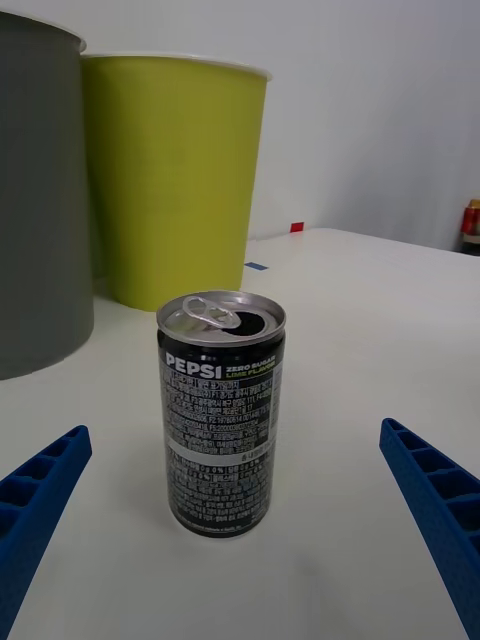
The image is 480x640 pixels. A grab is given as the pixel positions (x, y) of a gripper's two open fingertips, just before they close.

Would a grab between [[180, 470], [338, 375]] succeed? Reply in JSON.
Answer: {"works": false, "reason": "slips"}

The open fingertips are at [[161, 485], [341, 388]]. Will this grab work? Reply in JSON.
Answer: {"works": false, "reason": "slips"}

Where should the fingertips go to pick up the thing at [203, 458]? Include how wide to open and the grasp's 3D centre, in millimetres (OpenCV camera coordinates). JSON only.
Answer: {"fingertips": [[135, 375], [305, 375]], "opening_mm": 74, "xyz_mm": [-8, 23, 170]}

